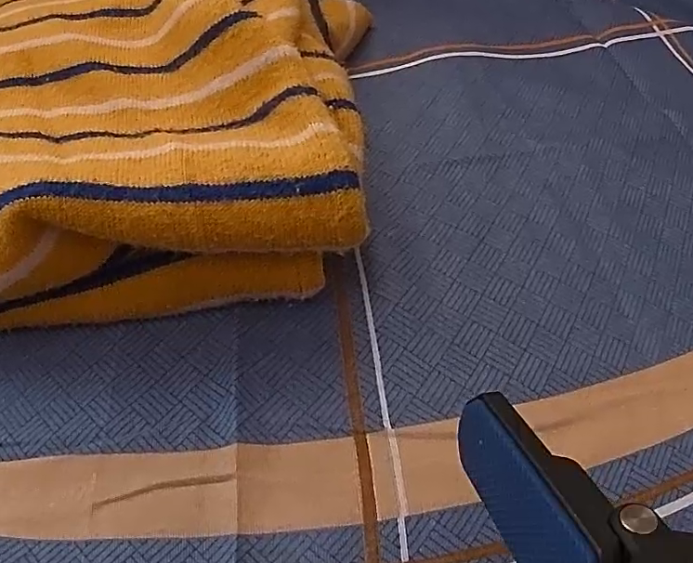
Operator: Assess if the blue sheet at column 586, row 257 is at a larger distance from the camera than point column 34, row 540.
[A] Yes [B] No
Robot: [A] Yes
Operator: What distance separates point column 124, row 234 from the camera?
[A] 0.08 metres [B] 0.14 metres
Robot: [B] 0.14 metres
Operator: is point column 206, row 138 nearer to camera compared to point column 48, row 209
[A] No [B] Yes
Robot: [A] No
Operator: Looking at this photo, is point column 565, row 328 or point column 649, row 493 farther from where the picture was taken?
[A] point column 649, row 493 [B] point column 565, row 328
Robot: [B] point column 565, row 328
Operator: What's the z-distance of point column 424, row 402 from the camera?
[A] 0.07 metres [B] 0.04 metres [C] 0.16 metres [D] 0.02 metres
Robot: [C] 0.16 metres
